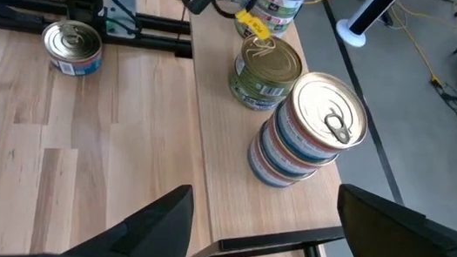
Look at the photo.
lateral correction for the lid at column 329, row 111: Right.
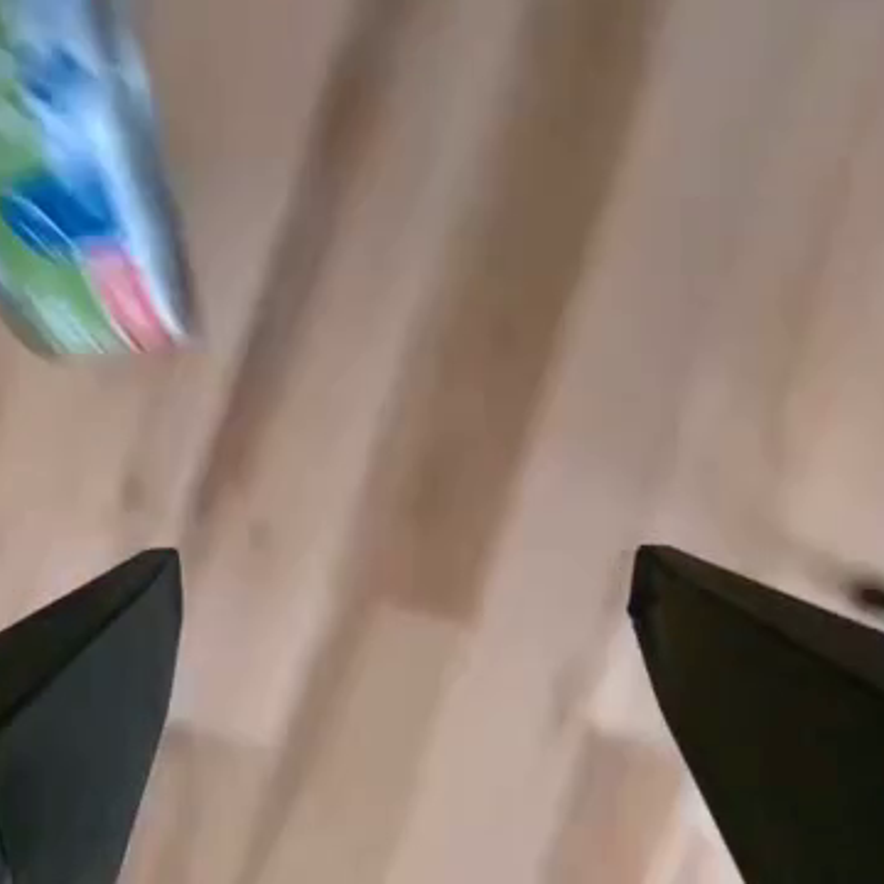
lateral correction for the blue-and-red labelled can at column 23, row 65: Left.
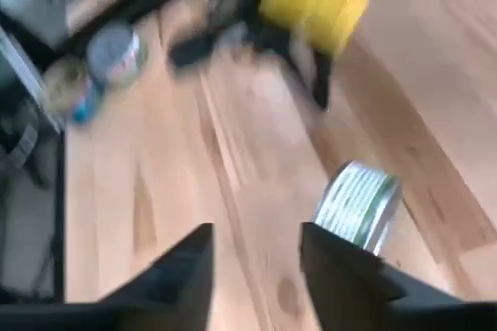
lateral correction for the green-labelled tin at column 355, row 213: Right.
